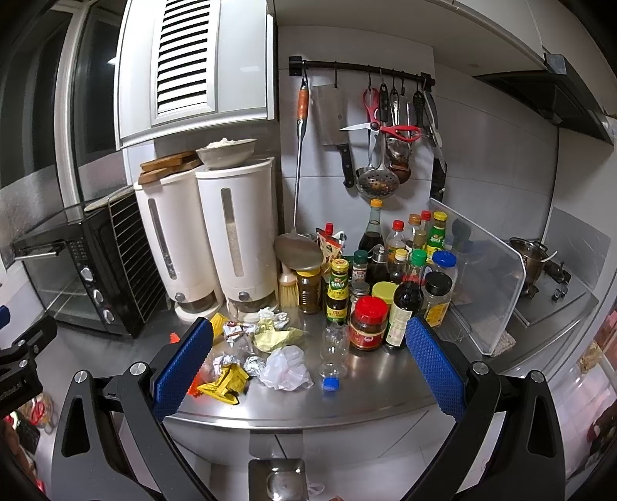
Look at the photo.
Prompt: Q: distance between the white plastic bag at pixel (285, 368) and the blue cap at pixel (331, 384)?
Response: approx 0.091 metres

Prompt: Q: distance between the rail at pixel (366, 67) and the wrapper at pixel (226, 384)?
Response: approx 0.786 metres

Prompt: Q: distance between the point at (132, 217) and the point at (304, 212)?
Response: approx 0.478 metres

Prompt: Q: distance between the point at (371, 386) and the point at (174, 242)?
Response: approx 0.529 metres

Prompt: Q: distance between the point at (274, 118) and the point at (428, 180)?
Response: approx 0.481 metres

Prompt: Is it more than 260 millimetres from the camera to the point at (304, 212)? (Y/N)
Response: Y

